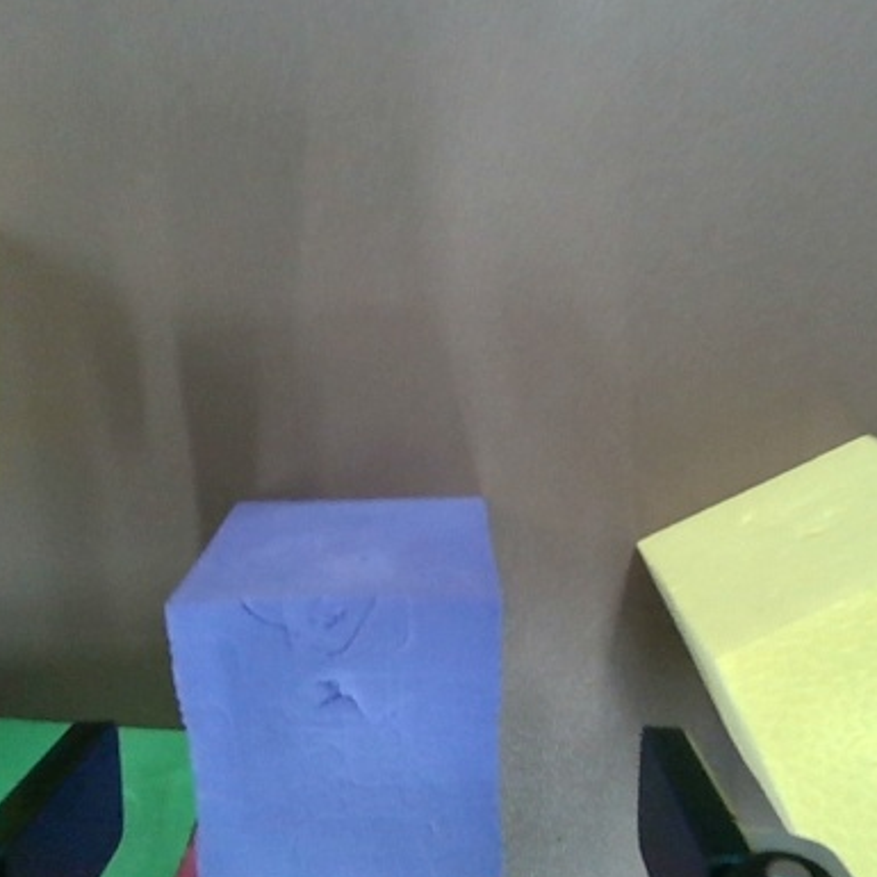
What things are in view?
A bluish-purple block, a yellow block, part of a green object, a sliver of something red, dark gripper fingers and a grey surface.
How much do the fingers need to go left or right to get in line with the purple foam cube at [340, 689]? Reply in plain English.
It comes to 0.006 m left.
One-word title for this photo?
Blocks
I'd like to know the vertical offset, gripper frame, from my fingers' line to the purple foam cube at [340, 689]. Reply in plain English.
About 0.022 m up.
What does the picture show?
A gripper's dark fingers reach in from the bottom edge around a bluish-purple foam block on a grey surface, with a yellow block to the right and something green to the left.
